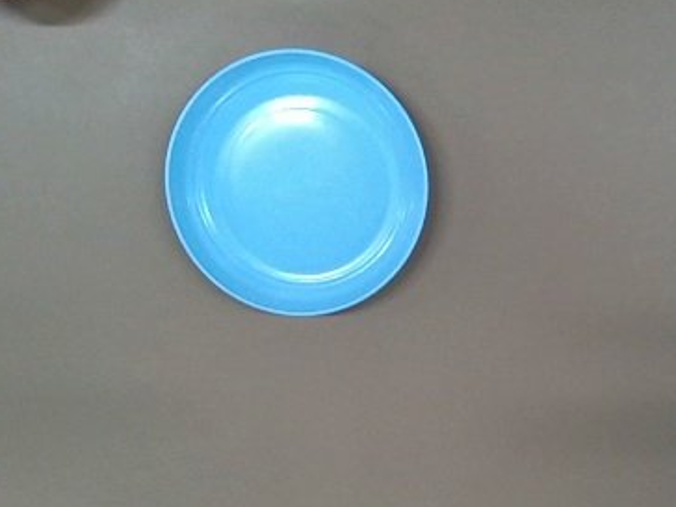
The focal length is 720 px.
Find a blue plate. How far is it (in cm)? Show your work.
Pixel: (296, 179)
Endpoints: (297, 49), (297, 316)
Size in the image = 316 − 49 = 267 px
Real size ≈ 20.1 cm
Distance = focal length × real size ÷ size in the image = 720 × 20.1 ÷ 267 = 54.2 cm
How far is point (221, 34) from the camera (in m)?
0.541
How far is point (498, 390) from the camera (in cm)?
59.5
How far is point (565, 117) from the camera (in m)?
0.547
